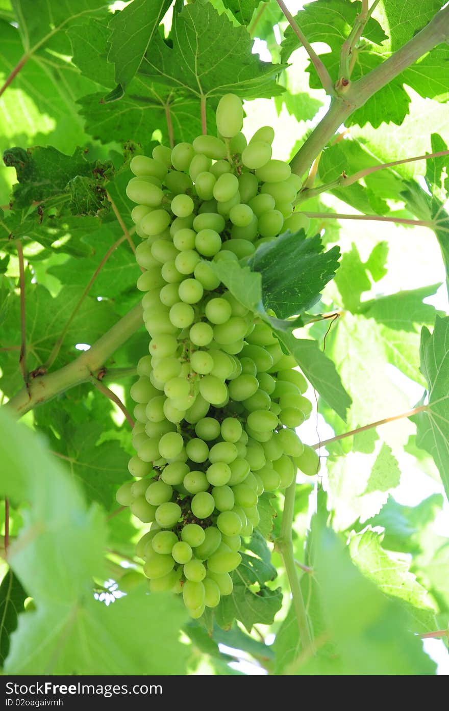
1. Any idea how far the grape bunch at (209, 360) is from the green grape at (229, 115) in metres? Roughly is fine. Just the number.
0.13
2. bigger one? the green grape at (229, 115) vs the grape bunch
grape bunch
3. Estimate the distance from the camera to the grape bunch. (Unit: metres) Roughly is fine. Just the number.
0.47
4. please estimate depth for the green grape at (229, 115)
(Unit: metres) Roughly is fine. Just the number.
0.50
